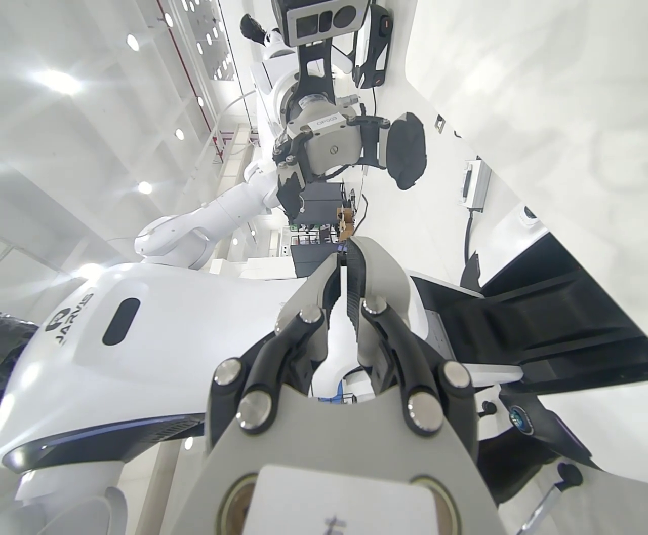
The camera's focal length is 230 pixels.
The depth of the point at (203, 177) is 21 feet.
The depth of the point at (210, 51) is 19 feet.
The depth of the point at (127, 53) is 14 feet.
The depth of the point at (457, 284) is 5 feet.
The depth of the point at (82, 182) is 12 feet.
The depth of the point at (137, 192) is 15 feet.
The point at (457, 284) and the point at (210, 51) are 26 feet apart.
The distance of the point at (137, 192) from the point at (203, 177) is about 6 feet.
